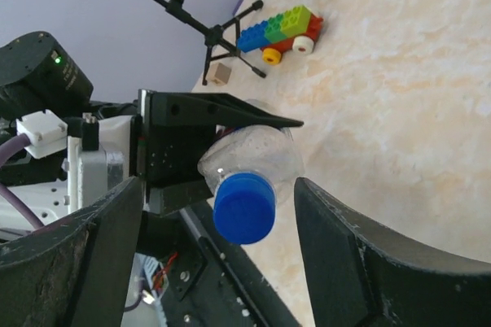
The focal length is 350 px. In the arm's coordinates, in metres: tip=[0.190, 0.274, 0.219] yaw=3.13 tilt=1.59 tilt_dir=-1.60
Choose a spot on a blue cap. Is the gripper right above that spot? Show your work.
Blue cap: pixel (246, 196)
Spot straight below the gripper: (262, 203)
Gap right in the picture ≈ -0.005 m
Gap up in the picture ≈ 0.003 m
Picture right, in the arm's axes = (cos(yaw), sin(yaw)) = (cos(3.13), sin(3.13)) = (-1.000, 0.012)
Picture up, in the arm's axes = (-sin(yaw), cos(yaw)) = (-0.012, -1.000)
Move = gap right × picture right + gap up × picture up = -0.005 × (-1.000, 0.012) + 0.003 × (-0.012, -1.000) = (0.005, -0.003) m
New position = tip + move = (0.190, 0.274) + (0.005, -0.003) = (0.195, 0.271) m
Length of the move = √(0.005² + (-0.003)²) = 0.006 m
Lined up (within 0.02 m)? 0.006 < 0.02, so yes
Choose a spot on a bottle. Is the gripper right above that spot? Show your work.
Bottle: pixel (250, 163)
Spot straight below the gripper: (262, 203)
Gap right in the picture ≈ -0.034 m
Gap up in the picture ≈ 0.056 m
Picture right, in the arm's axes = (cos(yaw), sin(yaw)) = (cos(3.13), sin(3.13)) = (-1.000, 0.012)
Picture up, in the arm's axes = (-sin(yaw), cos(yaw)) = (-0.012, -1.000)
Move = gap right × picture right + gap up × picture up = -0.034 × (-1.000, 0.012) + 0.056 × (-0.012, -1.000) = (0.033, -0.056) m
New position = tip + move = (0.190, 0.274) + (0.033, -0.056) = (0.223, 0.218) m
Length of the move = √(0.033² + (-0.056)²) = 0.065 m
Lined up (within 0.02 m)? 0.065 ≥ 0.02, so no
